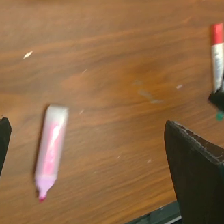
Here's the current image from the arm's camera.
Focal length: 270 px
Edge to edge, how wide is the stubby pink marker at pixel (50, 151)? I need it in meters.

0.024 meters

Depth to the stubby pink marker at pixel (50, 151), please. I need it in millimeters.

280 millimeters

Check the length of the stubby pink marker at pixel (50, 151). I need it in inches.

4.1 inches

